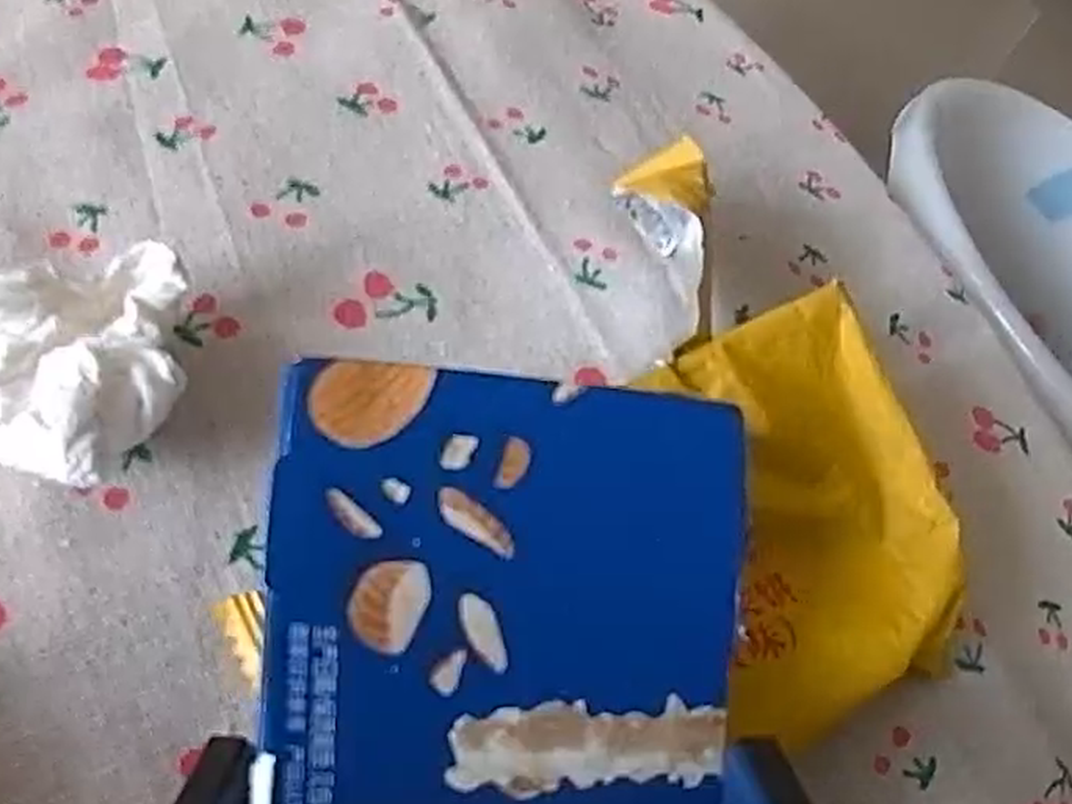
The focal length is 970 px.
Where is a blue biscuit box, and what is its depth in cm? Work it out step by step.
Pixel: (507, 693)
Edges: (257, 745), (722, 761)
Apparent size = √((722 − 257)² + (761 − 745)²) = 465 px
Real size ≈ 5.4 cm
Depth = focal length × real size ÷ apparent size = 970 × 5.4 ÷ 465 = 11.3 cm
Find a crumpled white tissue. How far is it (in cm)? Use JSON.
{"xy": [74, 362], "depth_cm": 13.3}
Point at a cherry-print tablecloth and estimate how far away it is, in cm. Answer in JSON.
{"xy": [213, 52], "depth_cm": 19.2}
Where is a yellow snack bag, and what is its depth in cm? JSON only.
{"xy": [842, 507], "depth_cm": 15.1}
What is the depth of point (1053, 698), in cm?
17.7
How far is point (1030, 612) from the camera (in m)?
0.186
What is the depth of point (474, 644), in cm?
10.7
